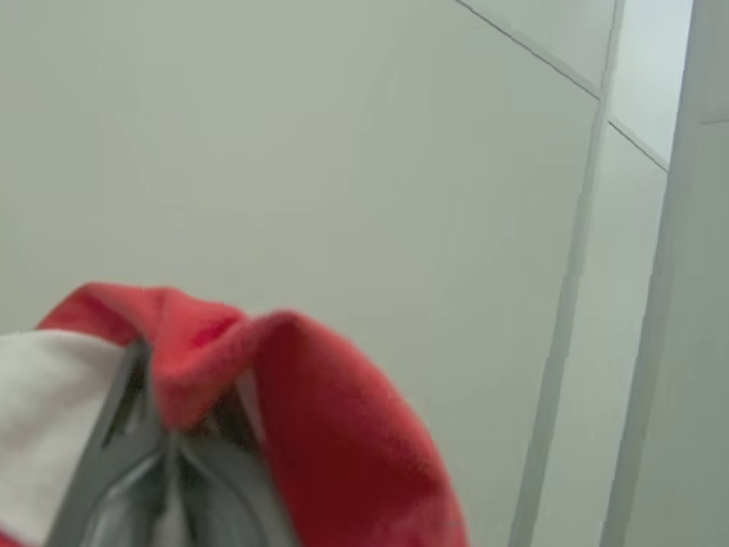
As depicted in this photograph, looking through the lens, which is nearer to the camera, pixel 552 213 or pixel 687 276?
pixel 687 276

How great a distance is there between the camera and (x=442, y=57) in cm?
94.1

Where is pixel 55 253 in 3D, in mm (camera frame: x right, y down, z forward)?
(-286, -22, 545)

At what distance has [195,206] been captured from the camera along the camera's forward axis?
0.660 m

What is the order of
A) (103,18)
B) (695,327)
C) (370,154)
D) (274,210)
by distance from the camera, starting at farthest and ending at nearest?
(695,327) → (370,154) → (274,210) → (103,18)

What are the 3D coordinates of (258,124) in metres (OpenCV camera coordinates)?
(-0.119, -0.167, 0.714)

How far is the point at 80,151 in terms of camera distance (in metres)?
0.560

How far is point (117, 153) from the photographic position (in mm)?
589

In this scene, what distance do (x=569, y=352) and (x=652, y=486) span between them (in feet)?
0.772

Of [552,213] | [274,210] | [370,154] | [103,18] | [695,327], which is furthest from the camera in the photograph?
[552,213]

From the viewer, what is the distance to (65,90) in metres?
0.547

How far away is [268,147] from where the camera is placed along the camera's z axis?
72.7 centimetres

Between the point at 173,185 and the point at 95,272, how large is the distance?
0.418 ft

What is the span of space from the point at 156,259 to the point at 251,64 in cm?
24.4

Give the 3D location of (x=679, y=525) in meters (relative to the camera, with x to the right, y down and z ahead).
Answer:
(0.398, 0.329, 0.918)

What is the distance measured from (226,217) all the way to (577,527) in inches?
30.93

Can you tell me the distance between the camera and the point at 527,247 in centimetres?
113.2

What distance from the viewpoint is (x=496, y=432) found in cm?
111.3

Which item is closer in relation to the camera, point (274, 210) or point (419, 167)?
point (274, 210)

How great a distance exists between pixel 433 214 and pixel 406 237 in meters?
0.064

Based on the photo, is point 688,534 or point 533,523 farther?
point 533,523

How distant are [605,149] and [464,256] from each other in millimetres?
336

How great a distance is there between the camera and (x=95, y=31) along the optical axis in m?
0.567
